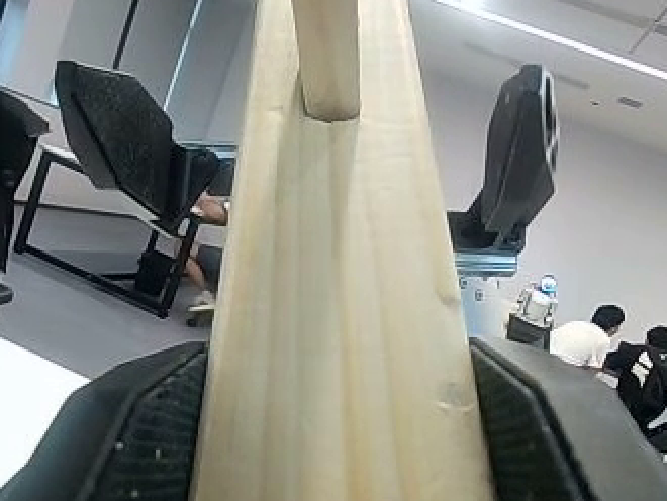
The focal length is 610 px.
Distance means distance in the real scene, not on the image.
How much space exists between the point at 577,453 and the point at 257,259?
0.060 metres

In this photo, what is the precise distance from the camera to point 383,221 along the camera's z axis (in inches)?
4.25

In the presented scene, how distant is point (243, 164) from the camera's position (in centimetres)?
11.7

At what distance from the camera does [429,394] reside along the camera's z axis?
0.083m

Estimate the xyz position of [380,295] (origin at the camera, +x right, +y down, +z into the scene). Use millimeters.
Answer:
(7, 7, 96)

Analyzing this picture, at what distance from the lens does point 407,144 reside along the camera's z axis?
12.0 cm

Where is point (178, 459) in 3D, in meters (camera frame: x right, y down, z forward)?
(-0.020, 0.026, 0.075)

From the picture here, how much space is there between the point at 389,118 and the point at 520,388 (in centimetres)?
6.9

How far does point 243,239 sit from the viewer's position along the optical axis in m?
0.106

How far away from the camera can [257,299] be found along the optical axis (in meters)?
0.096

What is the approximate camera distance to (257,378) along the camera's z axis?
86mm

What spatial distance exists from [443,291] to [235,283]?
0.034 meters

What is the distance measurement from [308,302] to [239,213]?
0.079 ft

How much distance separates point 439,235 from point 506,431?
0.132 ft

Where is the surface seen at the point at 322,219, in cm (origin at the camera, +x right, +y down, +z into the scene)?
(-0.2, -0.5, 10.9)

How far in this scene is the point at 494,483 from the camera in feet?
0.243

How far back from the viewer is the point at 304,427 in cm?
8.1
